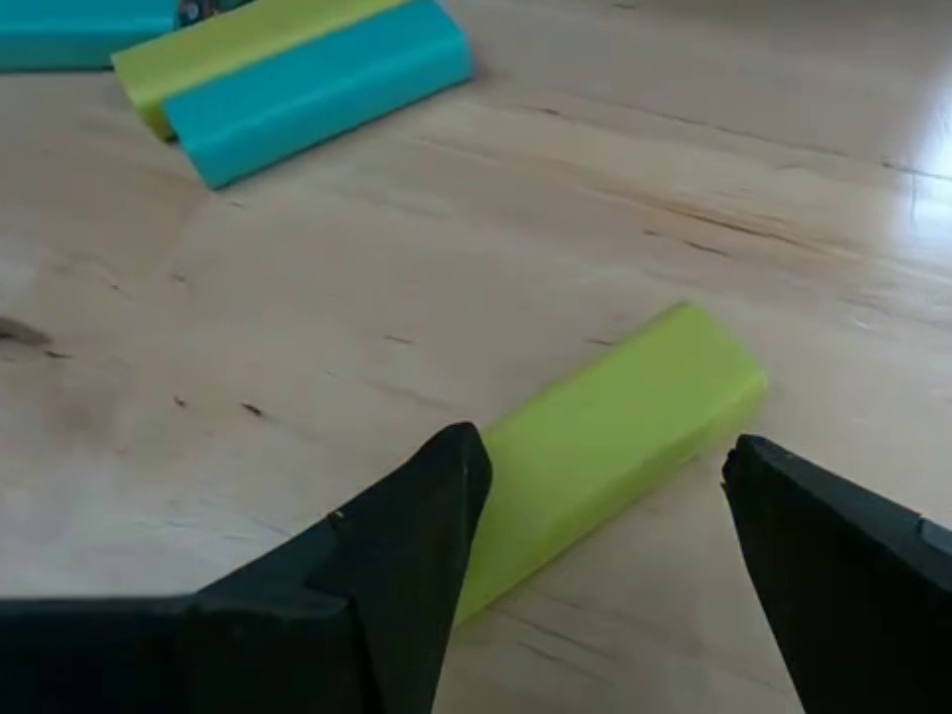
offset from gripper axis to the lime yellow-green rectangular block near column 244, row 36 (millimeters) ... left by 87, up by 75
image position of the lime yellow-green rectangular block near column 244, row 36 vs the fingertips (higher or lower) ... higher
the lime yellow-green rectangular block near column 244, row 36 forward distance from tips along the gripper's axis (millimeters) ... 81
